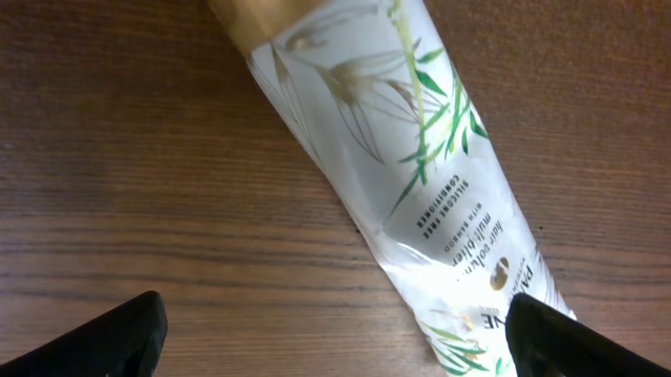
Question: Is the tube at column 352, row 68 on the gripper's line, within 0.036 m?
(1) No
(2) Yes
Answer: 1

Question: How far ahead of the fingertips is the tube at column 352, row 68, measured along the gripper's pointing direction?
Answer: 1.8 cm

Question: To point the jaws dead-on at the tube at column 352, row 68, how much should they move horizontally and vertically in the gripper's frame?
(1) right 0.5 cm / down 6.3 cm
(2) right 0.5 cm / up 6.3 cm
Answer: 2

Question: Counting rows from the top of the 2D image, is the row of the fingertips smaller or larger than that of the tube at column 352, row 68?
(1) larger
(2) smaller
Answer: 1

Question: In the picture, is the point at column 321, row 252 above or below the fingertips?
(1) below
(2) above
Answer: 2

